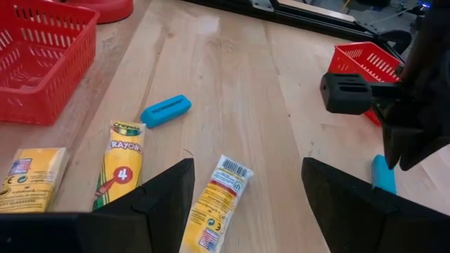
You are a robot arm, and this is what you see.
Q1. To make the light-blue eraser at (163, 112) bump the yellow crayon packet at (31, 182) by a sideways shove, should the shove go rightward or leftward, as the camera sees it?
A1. leftward

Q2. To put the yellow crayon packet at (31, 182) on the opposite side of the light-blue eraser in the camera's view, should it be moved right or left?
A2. right

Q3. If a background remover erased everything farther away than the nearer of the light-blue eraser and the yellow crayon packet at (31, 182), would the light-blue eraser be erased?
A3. yes

